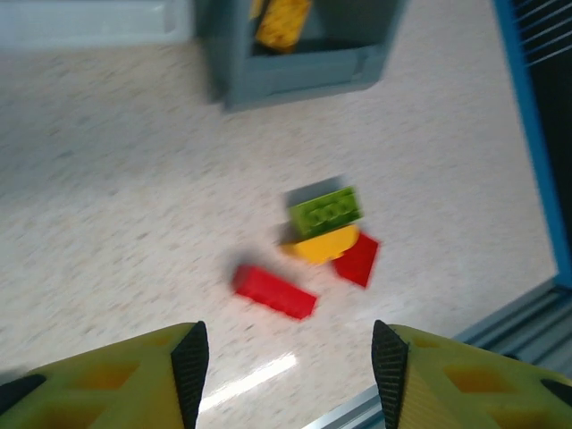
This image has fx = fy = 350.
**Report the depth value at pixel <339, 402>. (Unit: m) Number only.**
0.313

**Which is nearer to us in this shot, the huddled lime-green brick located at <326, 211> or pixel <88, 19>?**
pixel <88, 19>

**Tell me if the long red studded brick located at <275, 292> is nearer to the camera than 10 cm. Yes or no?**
no

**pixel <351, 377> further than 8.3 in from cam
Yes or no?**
yes

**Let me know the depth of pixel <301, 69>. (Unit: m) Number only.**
0.265

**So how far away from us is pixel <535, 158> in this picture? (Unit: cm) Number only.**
52.6

